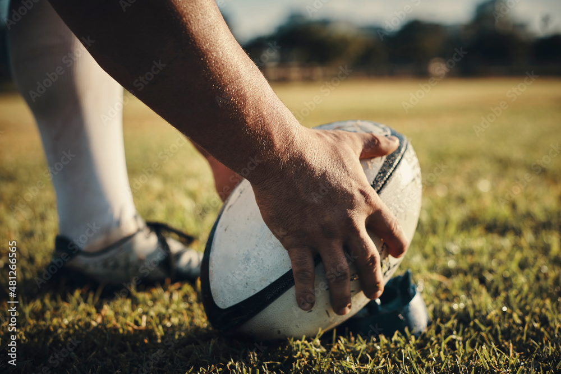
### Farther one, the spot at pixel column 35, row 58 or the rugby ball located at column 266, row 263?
spot at pixel column 35, row 58

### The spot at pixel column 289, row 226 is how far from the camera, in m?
0.40

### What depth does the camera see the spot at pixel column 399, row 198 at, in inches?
19

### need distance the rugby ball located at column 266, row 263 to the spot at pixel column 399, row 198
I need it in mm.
154

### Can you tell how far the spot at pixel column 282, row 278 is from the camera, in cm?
46

